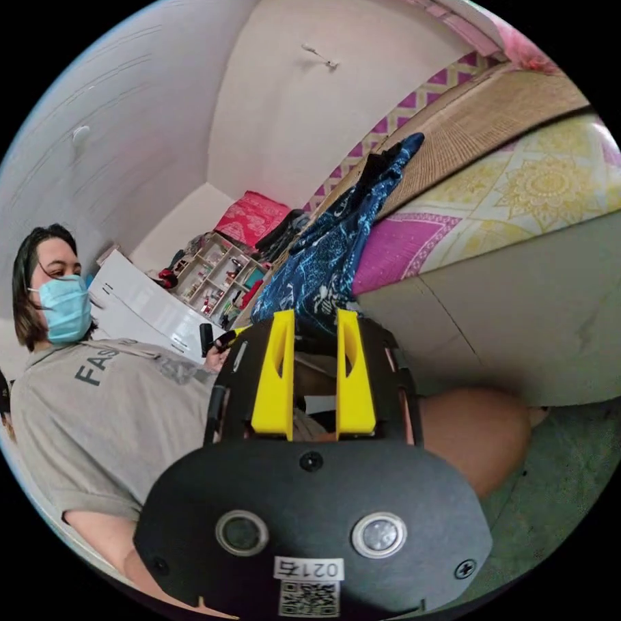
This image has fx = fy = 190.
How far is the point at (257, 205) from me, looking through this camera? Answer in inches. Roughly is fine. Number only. 131
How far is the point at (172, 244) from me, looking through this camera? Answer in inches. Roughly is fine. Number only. 122
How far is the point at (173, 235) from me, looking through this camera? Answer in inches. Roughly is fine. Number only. 123
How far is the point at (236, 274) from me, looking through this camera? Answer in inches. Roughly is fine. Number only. 131
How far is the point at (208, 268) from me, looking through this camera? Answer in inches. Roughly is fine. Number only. 128
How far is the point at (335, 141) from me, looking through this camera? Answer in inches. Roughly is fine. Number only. 77
